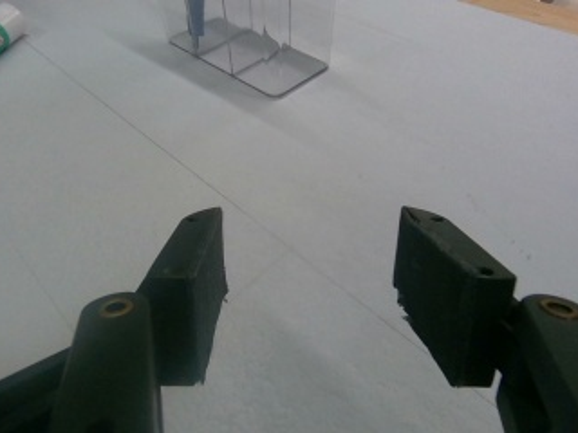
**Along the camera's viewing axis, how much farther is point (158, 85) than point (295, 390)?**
Approximately 128 mm.

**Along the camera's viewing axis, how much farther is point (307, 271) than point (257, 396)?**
Approximately 33 mm.

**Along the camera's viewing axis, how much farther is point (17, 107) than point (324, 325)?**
Approximately 97 mm.

